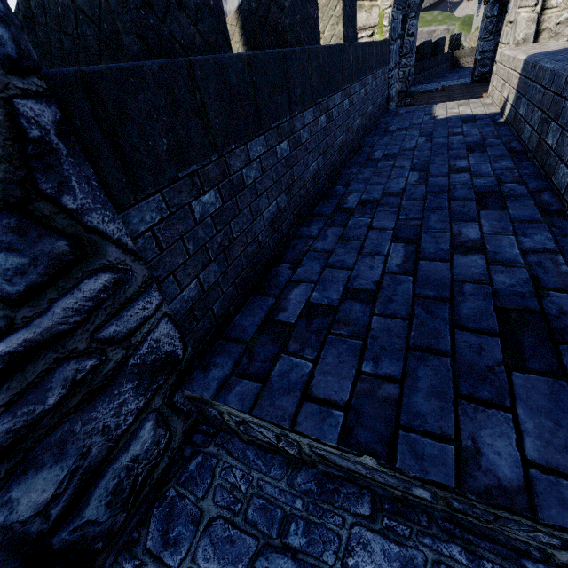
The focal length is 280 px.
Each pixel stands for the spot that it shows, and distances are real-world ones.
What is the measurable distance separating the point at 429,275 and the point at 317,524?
192 centimetres

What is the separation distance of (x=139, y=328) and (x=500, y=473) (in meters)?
1.86

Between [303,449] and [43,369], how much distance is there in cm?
135

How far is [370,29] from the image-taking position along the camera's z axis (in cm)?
783

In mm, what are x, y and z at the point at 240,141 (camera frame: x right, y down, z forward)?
(-339, -1099, 2191)

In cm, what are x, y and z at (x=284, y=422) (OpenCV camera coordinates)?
(0, 78, 159)

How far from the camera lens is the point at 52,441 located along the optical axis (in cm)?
121

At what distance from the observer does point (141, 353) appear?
1.56 m

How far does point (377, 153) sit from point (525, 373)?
4.80 metres

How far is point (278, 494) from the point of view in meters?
1.71

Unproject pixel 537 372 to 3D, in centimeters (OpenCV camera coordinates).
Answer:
(143, 50, 161)

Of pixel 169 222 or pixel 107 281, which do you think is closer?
pixel 107 281

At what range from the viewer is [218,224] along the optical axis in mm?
2086

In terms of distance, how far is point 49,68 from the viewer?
235 centimetres

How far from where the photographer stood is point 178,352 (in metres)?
1.83

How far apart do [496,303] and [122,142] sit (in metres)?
2.53

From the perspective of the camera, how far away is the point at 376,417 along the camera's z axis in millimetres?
1545

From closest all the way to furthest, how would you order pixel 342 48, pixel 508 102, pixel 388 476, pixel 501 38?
1. pixel 388 476
2. pixel 342 48
3. pixel 508 102
4. pixel 501 38

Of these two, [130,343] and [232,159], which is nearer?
[130,343]

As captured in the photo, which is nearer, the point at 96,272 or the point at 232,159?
the point at 96,272

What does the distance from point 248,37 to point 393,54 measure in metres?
6.34

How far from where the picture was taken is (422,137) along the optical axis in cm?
577

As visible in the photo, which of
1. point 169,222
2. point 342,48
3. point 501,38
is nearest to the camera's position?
point 169,222
